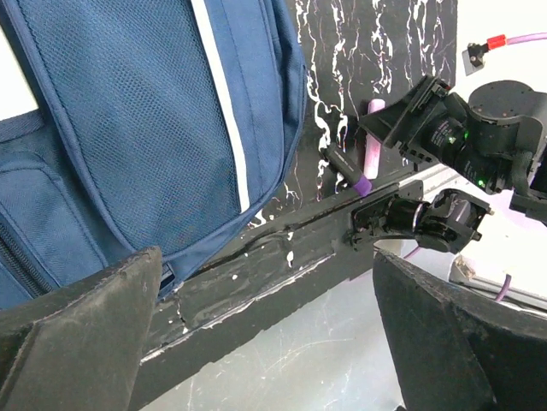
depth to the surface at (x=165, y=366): 40.7 centimetres
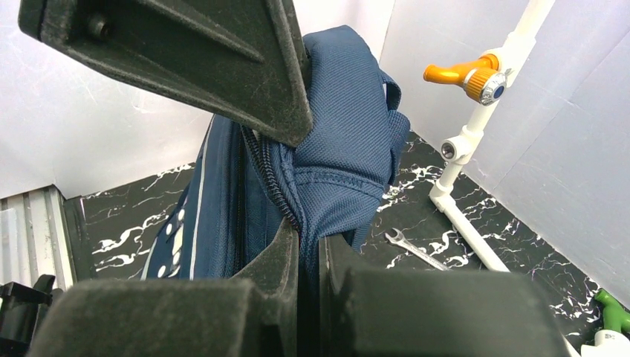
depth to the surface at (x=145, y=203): 57.1 centimetres
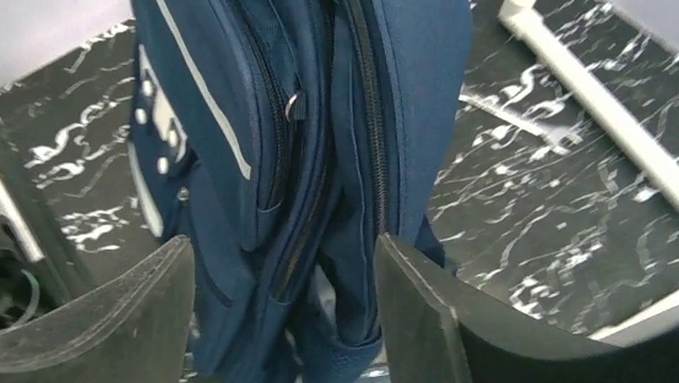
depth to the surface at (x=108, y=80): 62.8 centimetres
